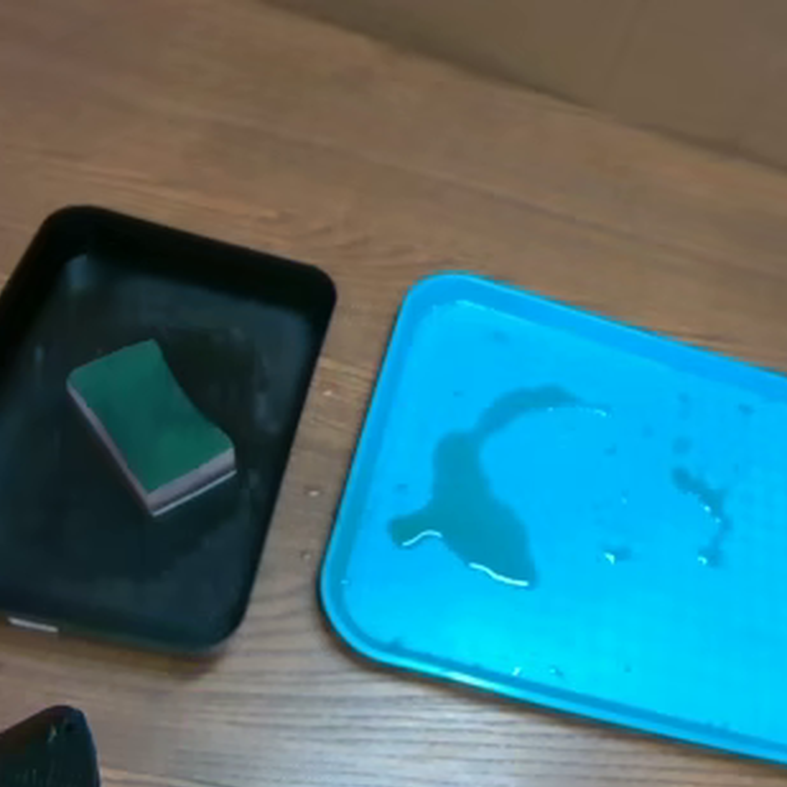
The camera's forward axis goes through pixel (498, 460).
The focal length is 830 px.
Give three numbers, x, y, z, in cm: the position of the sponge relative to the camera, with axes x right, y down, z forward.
(-18.6, -0.8, 47.0)
